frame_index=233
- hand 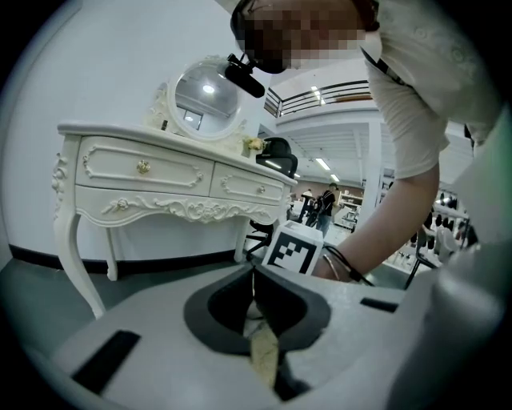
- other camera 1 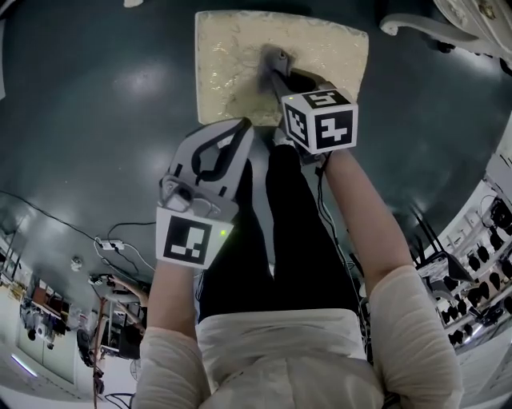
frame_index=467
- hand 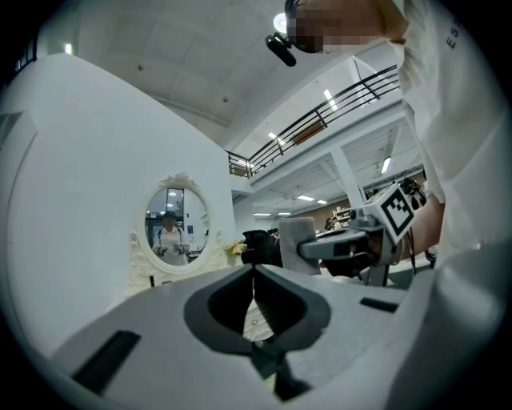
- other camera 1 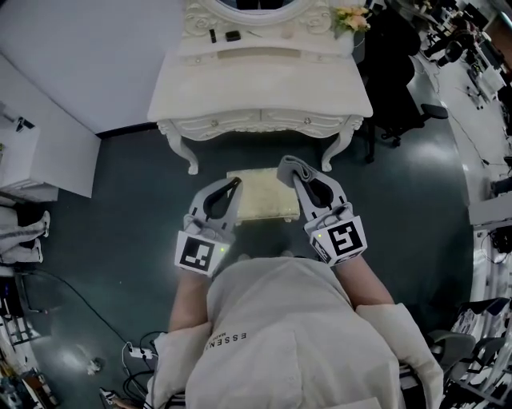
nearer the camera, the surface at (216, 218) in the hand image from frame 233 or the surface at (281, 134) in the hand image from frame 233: surface at (216, 218) in the hand image from frame 233
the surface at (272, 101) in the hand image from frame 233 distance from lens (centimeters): 297
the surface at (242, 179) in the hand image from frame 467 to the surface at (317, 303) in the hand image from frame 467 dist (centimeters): 363
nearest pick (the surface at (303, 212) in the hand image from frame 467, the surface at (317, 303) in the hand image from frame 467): surface at (317, 303) in the hand image from frame 467
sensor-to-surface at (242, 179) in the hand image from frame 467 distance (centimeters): 357
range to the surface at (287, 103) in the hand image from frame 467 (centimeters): 322
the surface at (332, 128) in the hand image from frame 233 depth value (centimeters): 214
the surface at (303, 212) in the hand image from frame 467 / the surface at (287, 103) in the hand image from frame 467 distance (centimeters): 445
